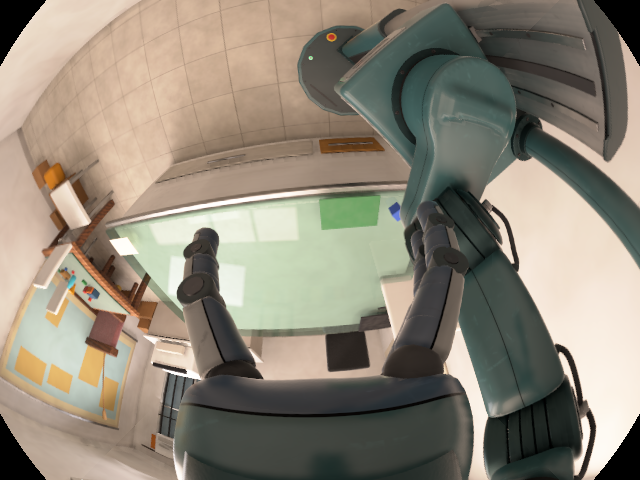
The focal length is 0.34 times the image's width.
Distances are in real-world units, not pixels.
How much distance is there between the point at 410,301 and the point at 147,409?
4.551 meters

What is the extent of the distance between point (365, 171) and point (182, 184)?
98.8cm

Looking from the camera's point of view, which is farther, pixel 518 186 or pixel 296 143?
pixel 296 143

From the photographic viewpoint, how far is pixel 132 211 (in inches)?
35.87

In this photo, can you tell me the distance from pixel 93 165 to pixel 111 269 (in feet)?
5.720

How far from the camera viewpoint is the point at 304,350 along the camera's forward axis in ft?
10.432

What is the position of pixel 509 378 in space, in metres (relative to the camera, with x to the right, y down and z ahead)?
(0.152, 0.111, 0.103)

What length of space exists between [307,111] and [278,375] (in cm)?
337.8

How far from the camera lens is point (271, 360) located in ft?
10.059

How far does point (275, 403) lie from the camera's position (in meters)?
0.033

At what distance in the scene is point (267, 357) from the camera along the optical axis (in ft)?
10.185

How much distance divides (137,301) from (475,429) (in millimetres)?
3135

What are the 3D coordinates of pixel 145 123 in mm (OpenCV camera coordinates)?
(-1312, -876, 1112)

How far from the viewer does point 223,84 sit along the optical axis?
3.458 feet

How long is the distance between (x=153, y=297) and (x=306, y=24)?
12.597 feet

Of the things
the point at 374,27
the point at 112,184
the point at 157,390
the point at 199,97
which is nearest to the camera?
the point at 374,27

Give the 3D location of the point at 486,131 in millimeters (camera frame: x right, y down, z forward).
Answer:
(174, -114, 163)

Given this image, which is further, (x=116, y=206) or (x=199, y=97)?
(x=116, y=206)

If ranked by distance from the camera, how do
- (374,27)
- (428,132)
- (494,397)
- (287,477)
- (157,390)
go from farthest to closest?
(157,390), (374,27), (428,132), (494,397), (287,477)

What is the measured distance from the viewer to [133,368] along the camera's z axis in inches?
96.37

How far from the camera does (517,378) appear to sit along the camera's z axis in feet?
0.317

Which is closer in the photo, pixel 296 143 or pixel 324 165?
pixel 324 165

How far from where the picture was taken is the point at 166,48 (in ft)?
2.558
